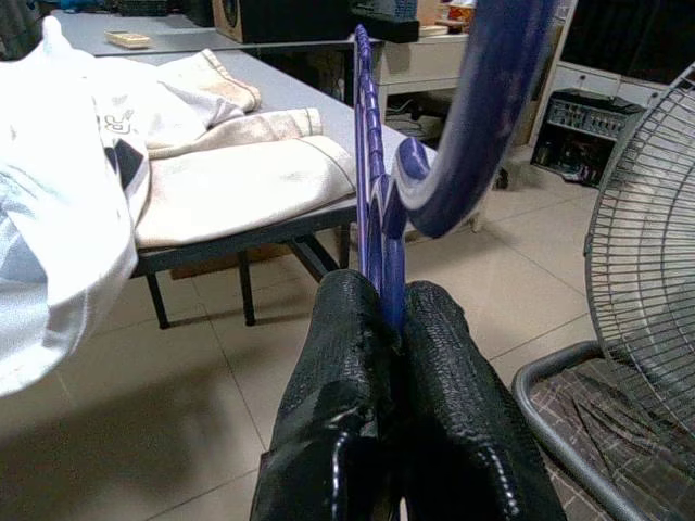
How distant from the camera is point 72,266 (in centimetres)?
23.9

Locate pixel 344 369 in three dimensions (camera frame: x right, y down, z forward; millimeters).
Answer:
(0, 15, 61)

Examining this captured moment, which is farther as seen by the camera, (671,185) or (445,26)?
(445,26)

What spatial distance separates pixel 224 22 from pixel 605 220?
0.95m

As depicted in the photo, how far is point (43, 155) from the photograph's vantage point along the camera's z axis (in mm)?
284

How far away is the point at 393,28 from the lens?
1.03 metres

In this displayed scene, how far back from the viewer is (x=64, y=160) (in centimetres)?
28.4

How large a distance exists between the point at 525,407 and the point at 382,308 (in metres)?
0.53

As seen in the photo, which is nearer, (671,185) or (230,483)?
(671,185)

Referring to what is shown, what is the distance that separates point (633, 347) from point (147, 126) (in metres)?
0.54

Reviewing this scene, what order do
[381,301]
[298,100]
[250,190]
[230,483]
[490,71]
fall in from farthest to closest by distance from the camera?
[230,483], [298,100], [250,190], [381,301], [490,71]

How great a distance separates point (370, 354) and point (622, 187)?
471 mm

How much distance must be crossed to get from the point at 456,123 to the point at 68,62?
0.57 meters

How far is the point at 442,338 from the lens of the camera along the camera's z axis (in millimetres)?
70

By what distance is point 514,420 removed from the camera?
0.06m

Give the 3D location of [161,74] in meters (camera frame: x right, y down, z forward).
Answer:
(-0.206, -0.204, 0.482)

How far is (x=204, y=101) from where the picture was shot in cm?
46.0

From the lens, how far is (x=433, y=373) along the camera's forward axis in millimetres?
63

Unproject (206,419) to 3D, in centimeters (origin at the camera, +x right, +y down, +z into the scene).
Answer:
(-31.1, 35.3, 96.8)

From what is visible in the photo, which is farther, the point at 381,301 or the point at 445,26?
the point at 445,26

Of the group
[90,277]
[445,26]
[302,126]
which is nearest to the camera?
[90,277]

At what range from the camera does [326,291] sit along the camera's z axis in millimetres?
80

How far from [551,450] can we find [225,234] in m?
0.43
